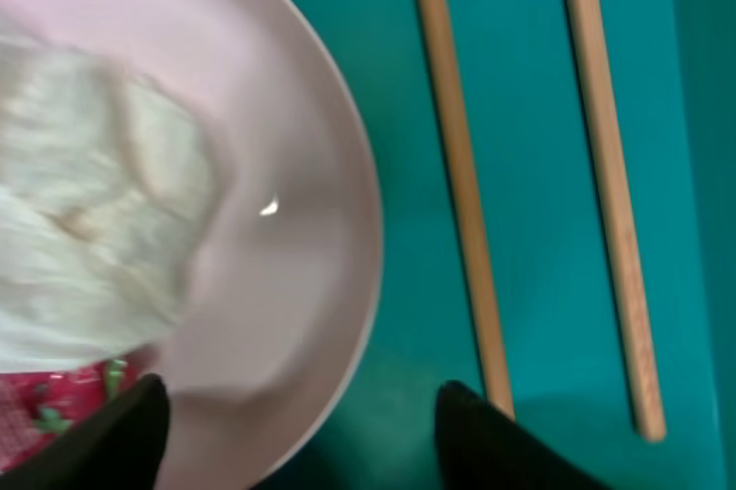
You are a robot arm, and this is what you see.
L/R offset to the large white round plate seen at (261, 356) from the tips in millimetres?

13 mm to the left

Checking: how far is the large white round plate from my camera right now in millimetres?

roughly 147 mm

